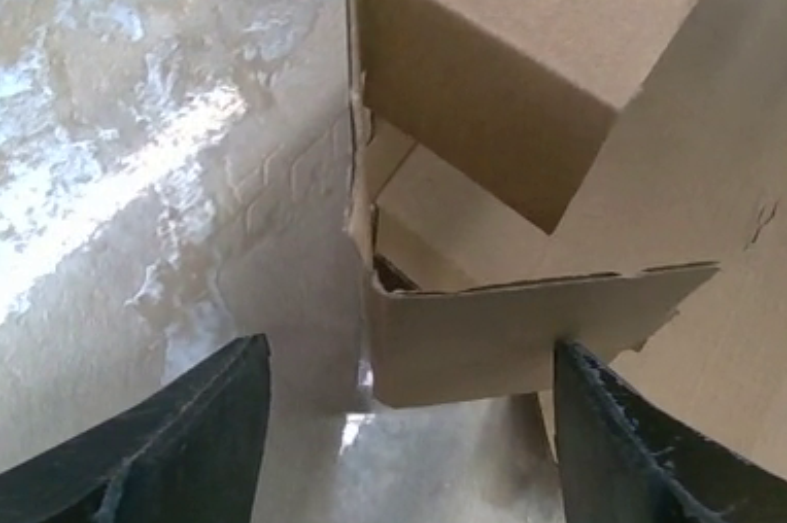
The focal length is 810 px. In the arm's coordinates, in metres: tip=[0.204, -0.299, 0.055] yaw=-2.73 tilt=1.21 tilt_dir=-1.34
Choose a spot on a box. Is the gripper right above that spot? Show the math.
Box: at (621, 95)
Going straight down, the gripper lands at: (409, 359)
Offset right in the picture: about 0.012 m
Offset up in the picture: about 0.032 m
Picture right, in the arm's axes = (cos(yaw), sin(yaw)) = (cos(-2.73), sin(-2.73)) = (-0.916, -0.400)
Picture up, in the arm's axes = (-sin(yaw), cos(yaw)) = (0.400, -0.916)
Move = offset right * picture right + offset up * picture up = 0.012 * (-0.916, -0.400) + 0.032 * (0.400, -0.916) = (0.002, -0.034) m
Goal = tip + move = (0.204, -0.299) + (0.002, -0.034) = (0.206, -0.333) m
Distance to move = sqrt(0.002^2 + (-0.034)^2) = 0.034 m
Lined up (within 0.02 m)? 0.034 >= 0.02, so no
